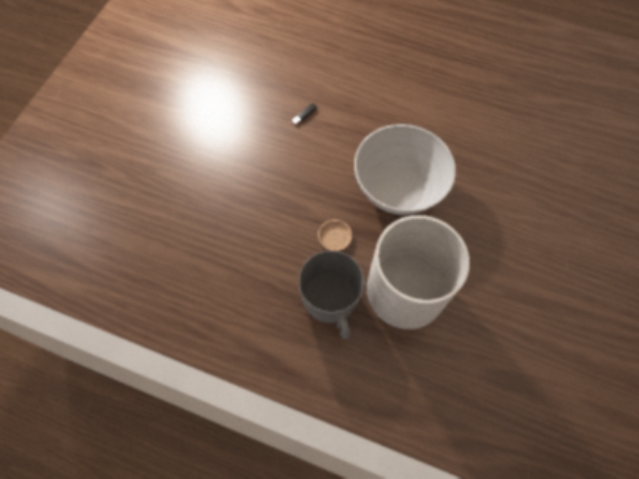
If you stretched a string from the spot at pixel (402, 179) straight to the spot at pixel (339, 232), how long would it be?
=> About 6 inches
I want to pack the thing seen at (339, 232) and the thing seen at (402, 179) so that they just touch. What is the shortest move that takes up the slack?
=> About 2 inches
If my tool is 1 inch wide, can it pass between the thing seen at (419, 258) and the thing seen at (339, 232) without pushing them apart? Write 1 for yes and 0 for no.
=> 1
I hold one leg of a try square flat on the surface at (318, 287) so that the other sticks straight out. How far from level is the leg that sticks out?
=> About 89 degrees
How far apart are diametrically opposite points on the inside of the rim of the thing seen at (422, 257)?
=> About 5 inches
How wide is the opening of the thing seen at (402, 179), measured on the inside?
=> About 6 inches
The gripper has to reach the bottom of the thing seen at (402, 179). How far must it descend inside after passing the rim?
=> About 3 inches
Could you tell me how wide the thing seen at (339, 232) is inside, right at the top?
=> About 2 inches
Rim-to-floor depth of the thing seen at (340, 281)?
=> About 3 inches
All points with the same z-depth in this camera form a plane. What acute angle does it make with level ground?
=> About 23 degrees
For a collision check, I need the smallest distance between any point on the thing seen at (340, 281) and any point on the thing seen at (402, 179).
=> About 4 inches
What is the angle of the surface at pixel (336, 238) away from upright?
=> About 89 degrees
